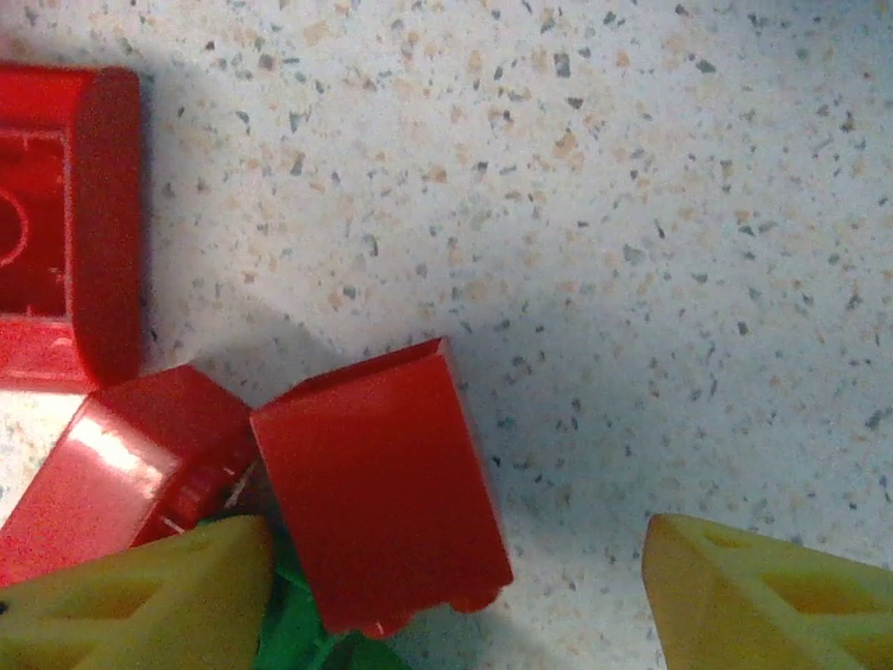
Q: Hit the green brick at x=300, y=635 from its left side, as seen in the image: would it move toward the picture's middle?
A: yes
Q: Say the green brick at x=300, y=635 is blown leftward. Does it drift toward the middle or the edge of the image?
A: the edge
